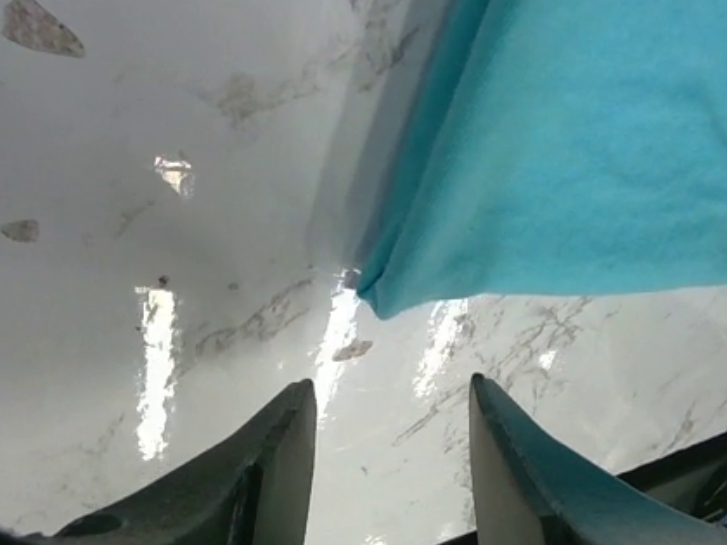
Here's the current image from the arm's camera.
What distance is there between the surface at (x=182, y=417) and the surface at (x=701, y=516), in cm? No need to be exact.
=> About 46 cm, straight-line.
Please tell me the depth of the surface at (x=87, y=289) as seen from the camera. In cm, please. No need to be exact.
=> It's roughly 13 cm from the lens.
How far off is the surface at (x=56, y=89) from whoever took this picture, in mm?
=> The surface at (x=56, y=89) sits about 103 mm away.
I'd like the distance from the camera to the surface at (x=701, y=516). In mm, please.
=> 486 mm.
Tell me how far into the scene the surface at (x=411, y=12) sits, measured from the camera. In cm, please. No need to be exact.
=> Somewhere near 12 cm.
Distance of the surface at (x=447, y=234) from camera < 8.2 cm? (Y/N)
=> N.
